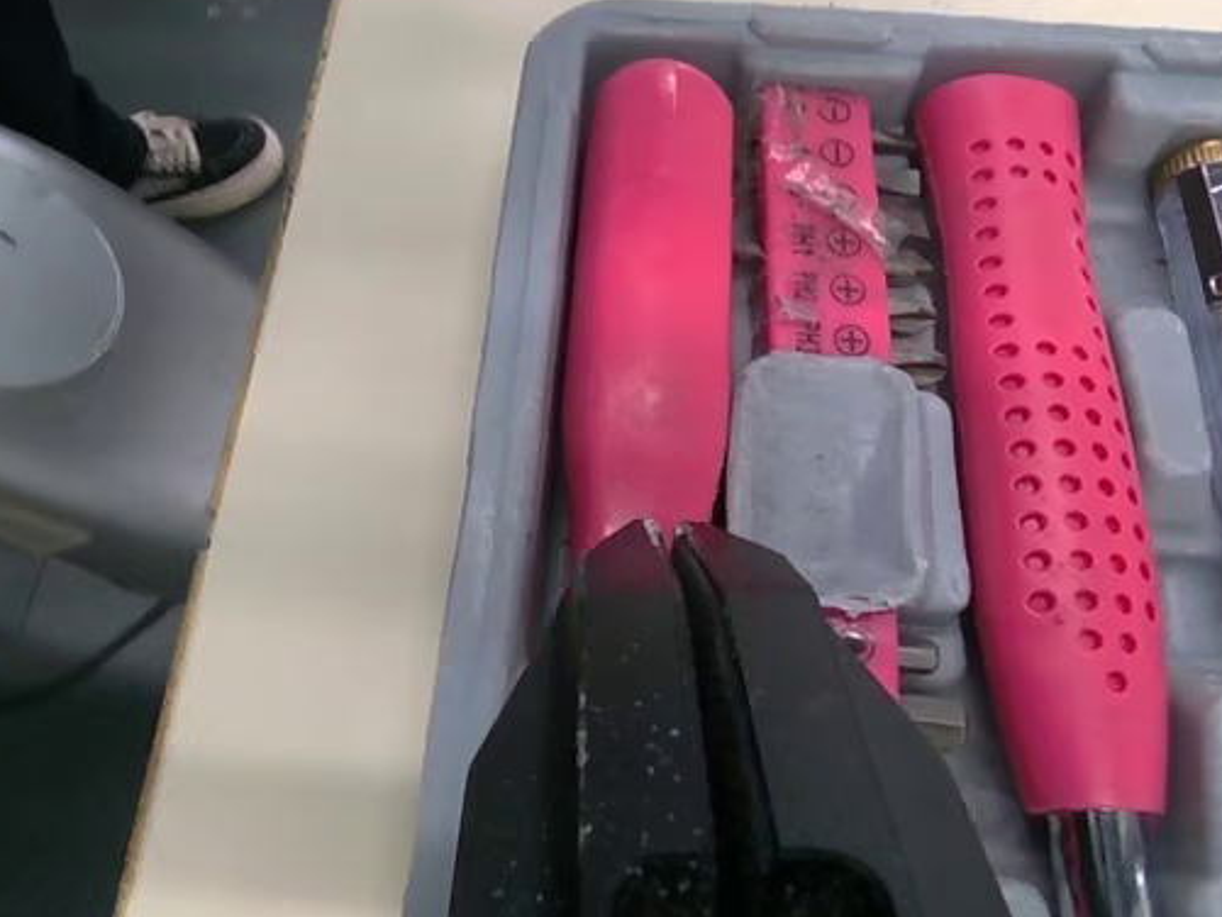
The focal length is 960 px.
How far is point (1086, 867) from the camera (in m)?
0.101
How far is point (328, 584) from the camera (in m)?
0.129
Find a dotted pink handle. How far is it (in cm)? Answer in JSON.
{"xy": [1069, 623], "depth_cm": 10.7}
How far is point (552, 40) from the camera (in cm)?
13.7
